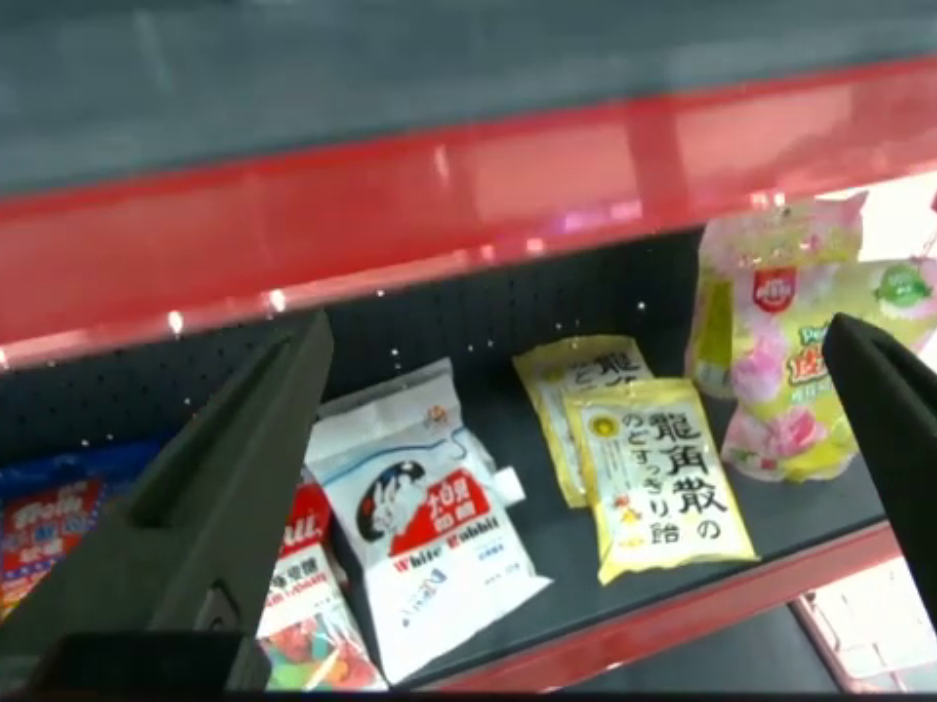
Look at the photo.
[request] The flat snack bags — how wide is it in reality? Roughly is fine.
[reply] 12 cm
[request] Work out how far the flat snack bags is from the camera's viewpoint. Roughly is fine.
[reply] 56 cm
